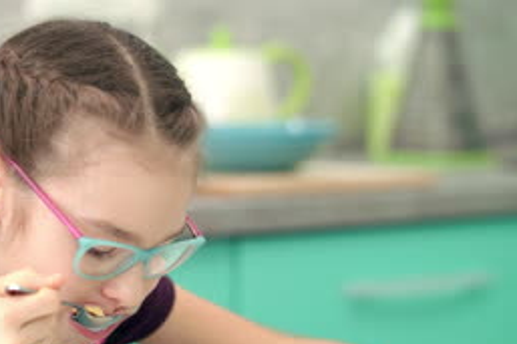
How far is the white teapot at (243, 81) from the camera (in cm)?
263.9
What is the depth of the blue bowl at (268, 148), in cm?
248.6
